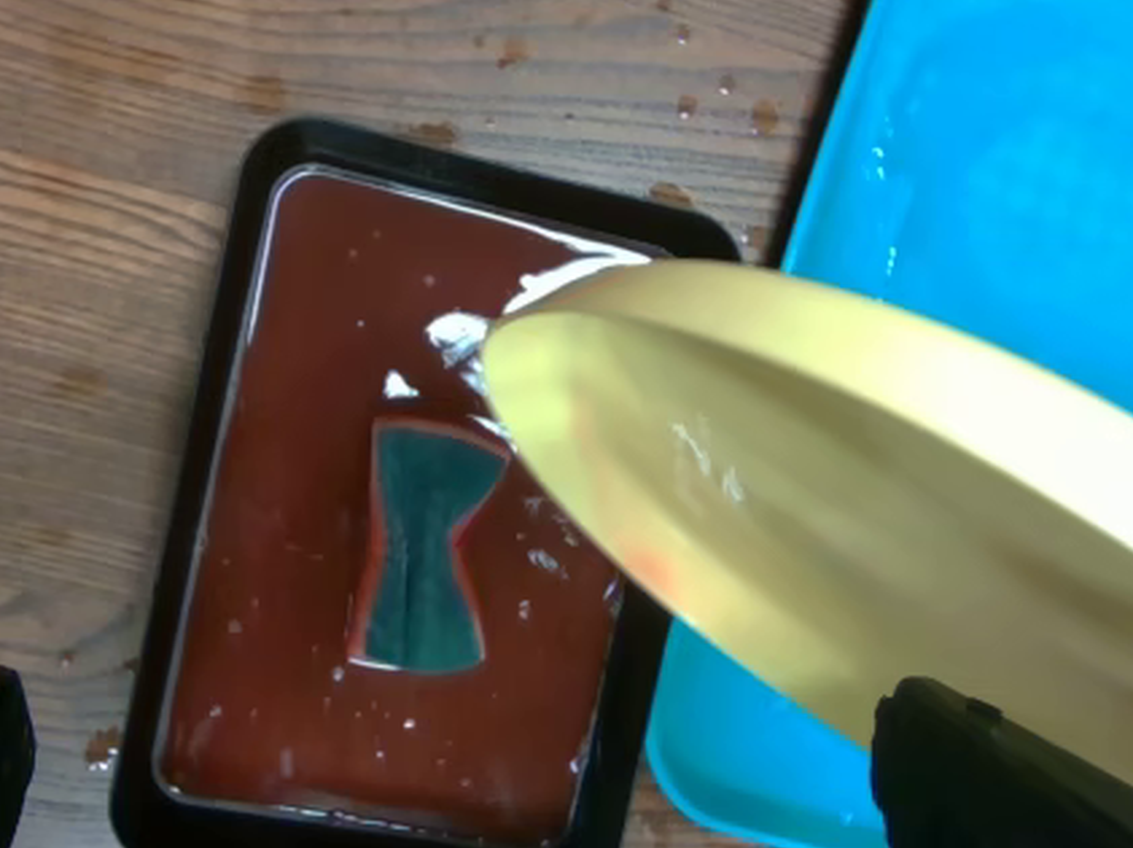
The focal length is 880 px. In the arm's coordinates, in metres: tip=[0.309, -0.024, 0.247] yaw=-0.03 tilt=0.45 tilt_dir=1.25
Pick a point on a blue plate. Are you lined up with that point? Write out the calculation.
Blue plate: at (1058, 195)
Going straight down, the gripper lands at: (368, 485)
Offset right in the picture ≈ 0.299 m
Offset up in the picture ≈ 0.123 m
Picture right, in the arm's axes = (cos(yaw), sin(yaw)) = (cos(-0.03), sin(-0.03)) = (1.000, -0.030)
Picture up, in the arm's axes = (-sin(yaw), cos(yaw)) = (0.030, 1.000)
Move = offset right × picture right + offset up × picture up = 0.299 × (1.000, -0.030) + 0.123 × (0.030, 1.000) = (0.303, 0.114) m
Goal = tip + move = (0.309, -0.024) + (0.303, 0.114) = (0.612, 0.090) m
Length of the move = √(0.303² + 0.114²) = 0.324 m
Lined up (within 0.02 m)? 0.324 ≥ 0.02, so no
